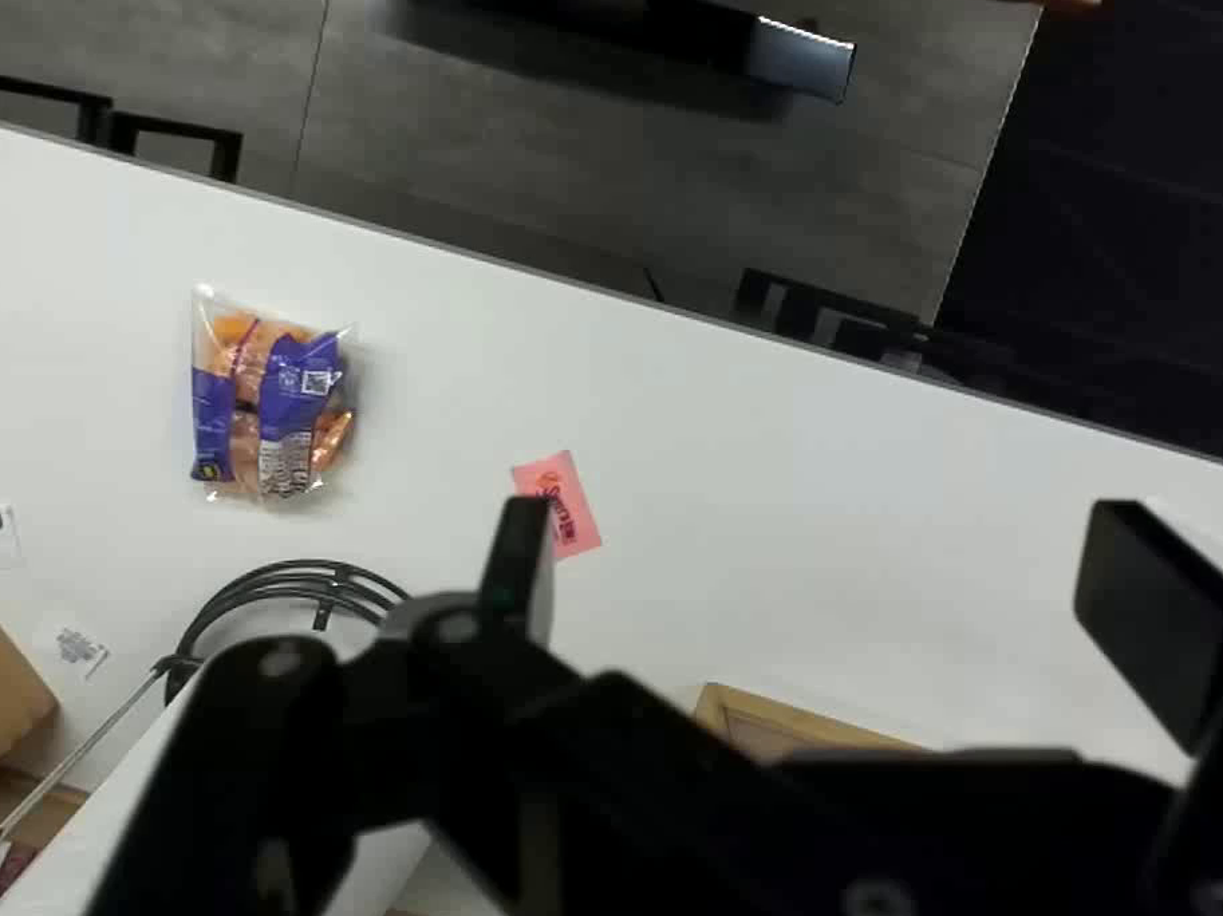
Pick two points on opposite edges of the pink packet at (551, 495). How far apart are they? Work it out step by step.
Physical size ≈ 6.0 cm
Edge pixels: (539, 461), (573, 555)
Size in pixels = √((573 − 539)² + (555 − 461)²) = 100 px
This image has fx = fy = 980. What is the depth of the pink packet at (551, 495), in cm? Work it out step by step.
Depth = focal length × physical size / size in pixels = 980 × 6.0 / 100 = 58.8 cm
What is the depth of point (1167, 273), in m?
1.348
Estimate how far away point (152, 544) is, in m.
0.581
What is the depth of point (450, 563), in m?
0.585
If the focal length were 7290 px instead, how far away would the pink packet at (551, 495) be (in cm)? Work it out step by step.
Depth = focal length × physical size / size in pixels = 7290 × 6.0 / 100 = 437.4 cm
